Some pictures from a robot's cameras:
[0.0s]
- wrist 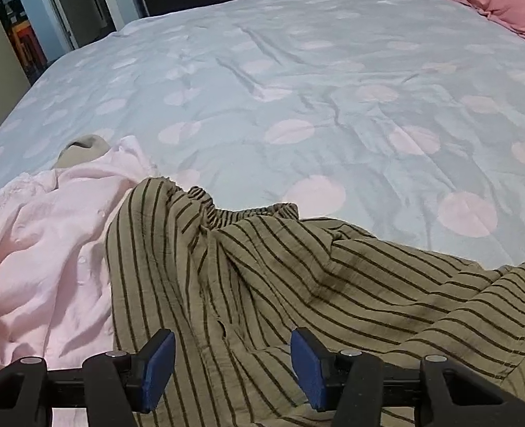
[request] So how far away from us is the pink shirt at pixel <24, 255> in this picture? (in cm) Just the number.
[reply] 28.0
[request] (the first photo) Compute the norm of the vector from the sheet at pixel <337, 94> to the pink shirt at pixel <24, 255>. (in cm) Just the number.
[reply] 50.9
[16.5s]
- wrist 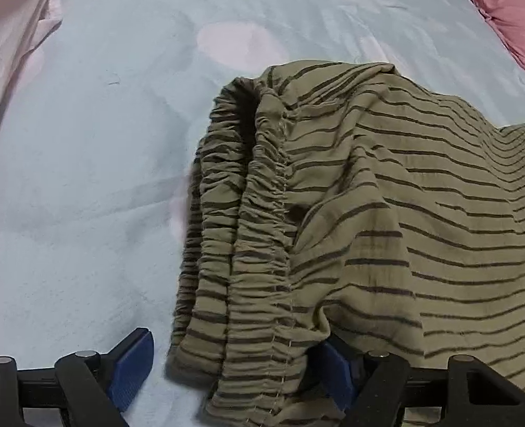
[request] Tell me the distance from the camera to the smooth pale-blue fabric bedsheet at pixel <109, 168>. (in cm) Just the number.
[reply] 18.1
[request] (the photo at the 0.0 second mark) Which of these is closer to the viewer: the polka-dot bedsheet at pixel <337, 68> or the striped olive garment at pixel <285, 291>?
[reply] striped olive garment
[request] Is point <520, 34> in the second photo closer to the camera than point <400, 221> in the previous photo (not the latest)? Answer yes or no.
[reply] no
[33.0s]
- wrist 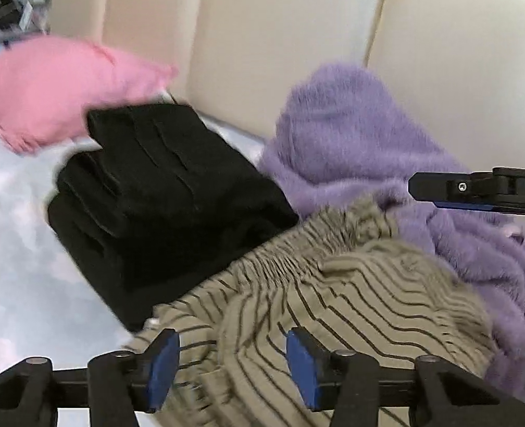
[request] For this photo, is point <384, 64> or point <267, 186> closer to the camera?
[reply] point <267, 186>
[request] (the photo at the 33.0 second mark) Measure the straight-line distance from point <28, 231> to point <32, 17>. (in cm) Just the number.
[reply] 146.7
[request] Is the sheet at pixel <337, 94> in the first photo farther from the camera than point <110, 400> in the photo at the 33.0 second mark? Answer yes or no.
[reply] yes
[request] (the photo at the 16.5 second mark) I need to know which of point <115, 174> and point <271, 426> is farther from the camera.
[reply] point <115, 174>
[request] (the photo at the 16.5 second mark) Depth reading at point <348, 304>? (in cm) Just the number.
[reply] 13.9
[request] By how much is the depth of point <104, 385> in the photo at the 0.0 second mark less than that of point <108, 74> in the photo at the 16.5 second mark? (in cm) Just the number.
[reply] 13.5
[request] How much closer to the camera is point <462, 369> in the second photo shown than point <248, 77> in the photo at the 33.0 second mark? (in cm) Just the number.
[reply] 78.5
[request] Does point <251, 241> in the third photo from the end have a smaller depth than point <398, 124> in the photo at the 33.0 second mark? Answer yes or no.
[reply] yes
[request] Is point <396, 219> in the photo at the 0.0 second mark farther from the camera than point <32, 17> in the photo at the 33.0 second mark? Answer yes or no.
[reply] no
